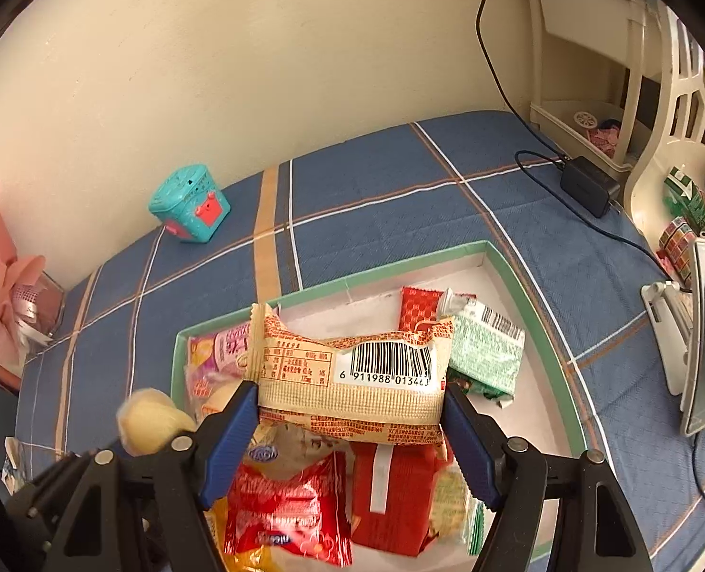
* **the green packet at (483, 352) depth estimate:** 16.4 cm
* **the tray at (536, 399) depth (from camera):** 16.7 cm
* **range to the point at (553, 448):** 14.3 cm
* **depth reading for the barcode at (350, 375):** 10.2 cm
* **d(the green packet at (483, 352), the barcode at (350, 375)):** 10.2 cm
